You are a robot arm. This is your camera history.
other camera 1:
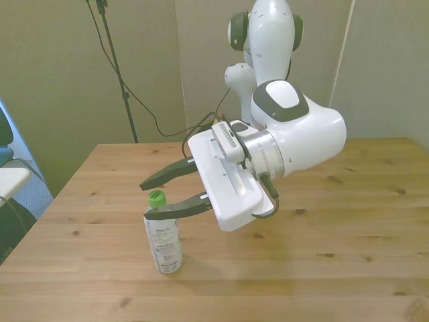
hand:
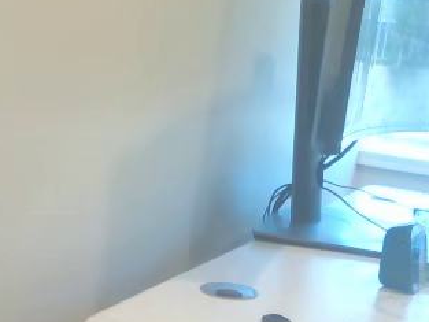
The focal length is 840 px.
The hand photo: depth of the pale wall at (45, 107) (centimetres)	86.2
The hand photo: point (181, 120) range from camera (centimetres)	116.4
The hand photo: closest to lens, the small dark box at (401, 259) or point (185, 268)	small dark box at (401, 259)
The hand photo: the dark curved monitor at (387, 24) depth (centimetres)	121.1
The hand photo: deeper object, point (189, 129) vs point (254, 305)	point (189, 129)
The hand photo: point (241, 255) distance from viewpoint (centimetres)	116.2
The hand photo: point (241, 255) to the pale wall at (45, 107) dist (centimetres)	40.8
